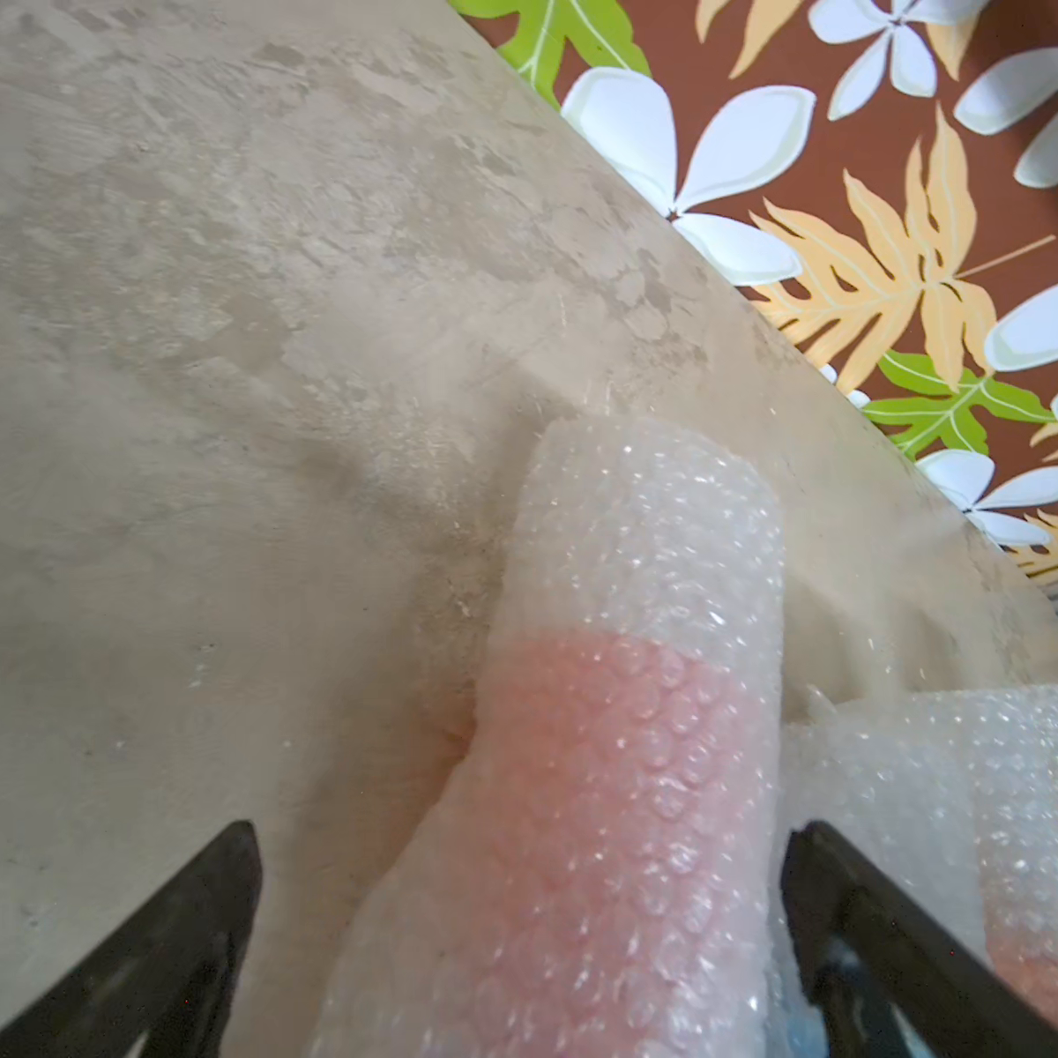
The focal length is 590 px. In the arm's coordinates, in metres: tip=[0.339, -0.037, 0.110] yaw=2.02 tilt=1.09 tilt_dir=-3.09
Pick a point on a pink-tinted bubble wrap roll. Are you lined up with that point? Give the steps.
Pink-tinted bubble wrap roll: pixel (631, 734)
Spot straight below the gripper: (317, 859)
Offset right in the image: about 0.045 m
Offset up in the image: about 0.025 m
Image right, in the arm's axes = (cos(yaw), sin(yaw)) = (cos(2.02), sin(2.02)) = (-0.434, 0.901)
Image up, in the arm's axes = (-sin(yaw), cos(yaw)) = (-0.901, -0.434)
Move = offset right * image right + offset up * image up = 0.045 * (-0.434, 0.901) + 0.025 * (-0.901, -0.434) = (-0.042, 0.030) m
Target = tip + move = (0.339, -0.037) + (-0.042, 0.030) = (0.297, -0.007) m
Distance to move = sqrt((-0.042)^2 + 0.030^2) = 0.052 m
Lined up (within 0.02 m)? 0.052 >= 0.02, so no
